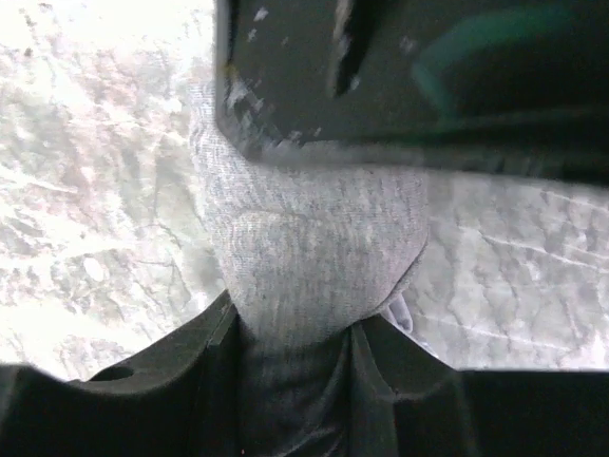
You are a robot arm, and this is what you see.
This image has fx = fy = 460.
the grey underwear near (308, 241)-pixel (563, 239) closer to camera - The grey underwear near (308, 241)
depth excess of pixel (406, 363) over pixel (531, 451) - 1.9 inches
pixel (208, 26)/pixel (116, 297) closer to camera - Pixel (208, 26)
